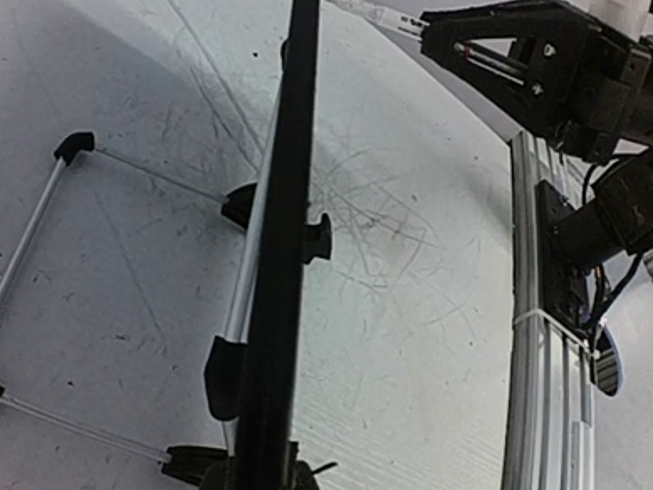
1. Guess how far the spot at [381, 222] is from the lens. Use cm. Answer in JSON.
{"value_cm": 43.2}
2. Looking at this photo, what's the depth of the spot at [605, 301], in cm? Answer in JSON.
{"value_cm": 52.9}
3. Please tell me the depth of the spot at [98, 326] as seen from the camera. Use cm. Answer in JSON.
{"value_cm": 25.6}
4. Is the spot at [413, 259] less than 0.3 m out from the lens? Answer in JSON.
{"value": false}
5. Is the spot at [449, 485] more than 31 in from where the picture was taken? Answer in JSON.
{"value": false}
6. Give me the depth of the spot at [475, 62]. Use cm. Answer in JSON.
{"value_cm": 27.8}
